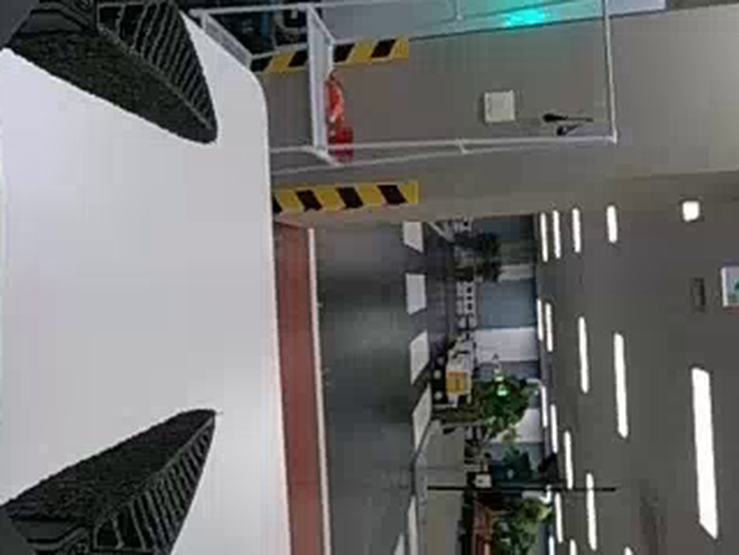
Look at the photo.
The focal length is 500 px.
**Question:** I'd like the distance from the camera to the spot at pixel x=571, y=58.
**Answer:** 2013 mm.

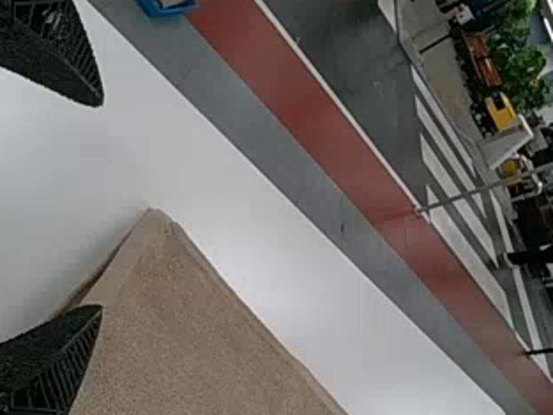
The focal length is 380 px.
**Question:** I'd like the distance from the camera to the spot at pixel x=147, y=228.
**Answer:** 305 mm.

